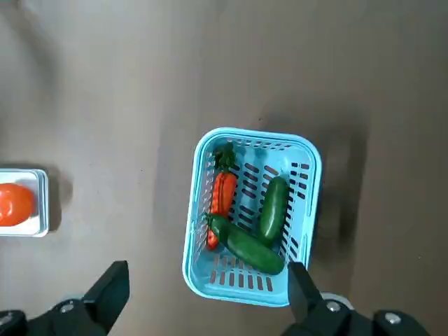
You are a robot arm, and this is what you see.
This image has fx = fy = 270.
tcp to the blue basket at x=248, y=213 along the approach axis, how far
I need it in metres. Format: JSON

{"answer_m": 0.416}

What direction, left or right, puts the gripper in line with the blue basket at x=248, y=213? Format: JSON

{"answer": "right"}

